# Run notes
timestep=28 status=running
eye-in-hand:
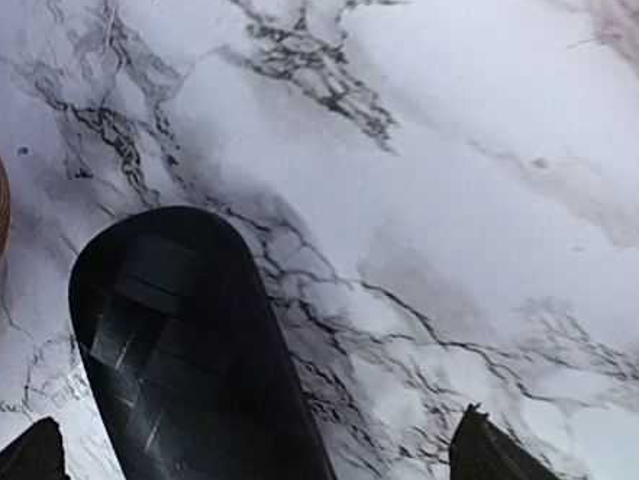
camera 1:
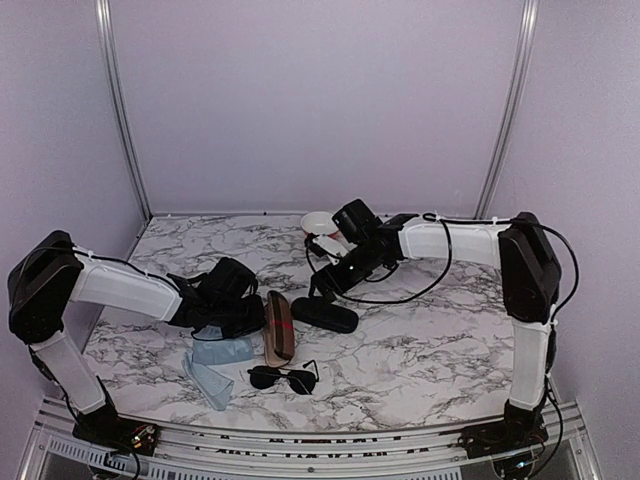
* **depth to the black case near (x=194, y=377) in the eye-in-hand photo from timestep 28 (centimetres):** 13.2
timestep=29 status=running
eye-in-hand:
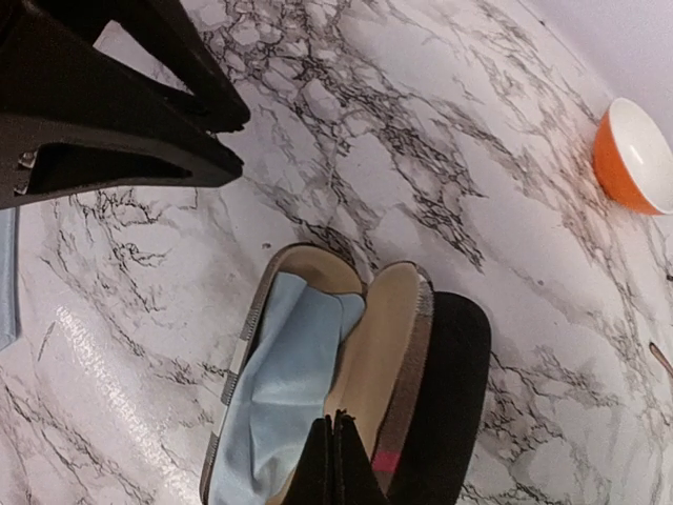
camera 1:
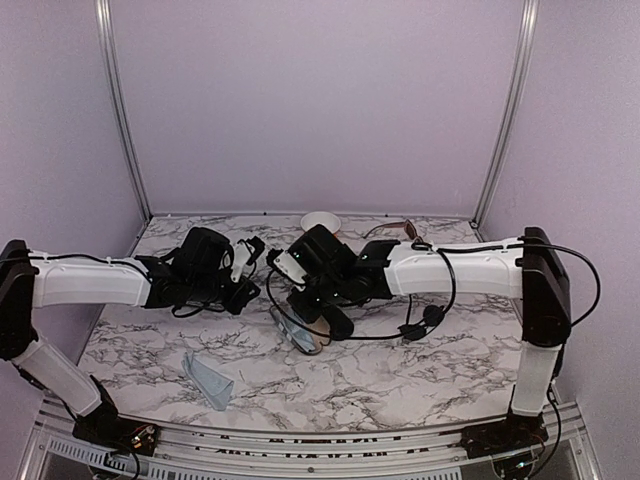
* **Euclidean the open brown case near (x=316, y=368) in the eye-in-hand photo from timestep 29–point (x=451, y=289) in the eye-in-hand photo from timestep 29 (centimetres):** 10.5
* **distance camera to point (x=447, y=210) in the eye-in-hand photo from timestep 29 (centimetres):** 24.2
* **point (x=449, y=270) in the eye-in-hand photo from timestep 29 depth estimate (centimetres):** 23.1
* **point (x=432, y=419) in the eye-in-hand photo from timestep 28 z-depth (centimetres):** 16.6
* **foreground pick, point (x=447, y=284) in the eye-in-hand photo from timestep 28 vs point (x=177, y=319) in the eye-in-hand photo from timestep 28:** point (x=177, y=319) in the eye-in-hand photo from timestep 28
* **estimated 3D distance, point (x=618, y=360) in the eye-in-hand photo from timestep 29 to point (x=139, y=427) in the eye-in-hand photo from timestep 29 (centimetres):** 37.1
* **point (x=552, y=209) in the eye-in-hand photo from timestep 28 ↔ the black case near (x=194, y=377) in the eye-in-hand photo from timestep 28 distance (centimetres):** 13.2
